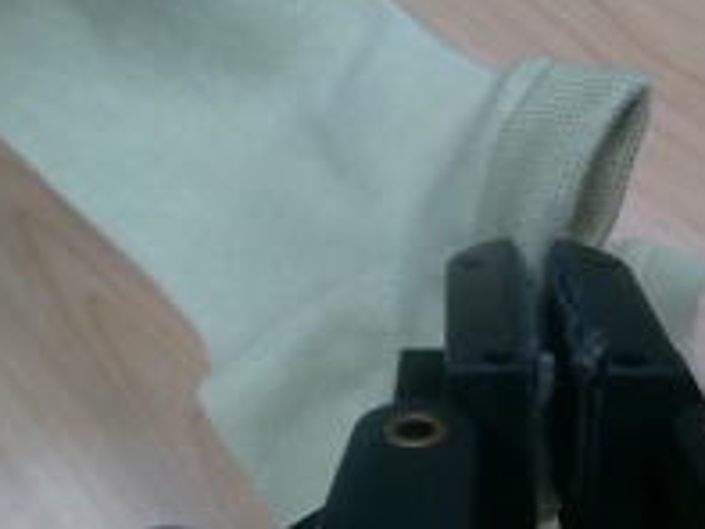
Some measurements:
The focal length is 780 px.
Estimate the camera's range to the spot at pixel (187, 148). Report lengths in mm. 170 mm
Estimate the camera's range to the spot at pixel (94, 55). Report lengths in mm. 181 mm
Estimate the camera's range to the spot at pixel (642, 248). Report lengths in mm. 237 mm
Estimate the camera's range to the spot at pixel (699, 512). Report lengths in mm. 61 mm
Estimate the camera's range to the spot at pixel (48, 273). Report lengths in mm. 278 mm
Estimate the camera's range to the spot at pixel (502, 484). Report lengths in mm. 73 mm
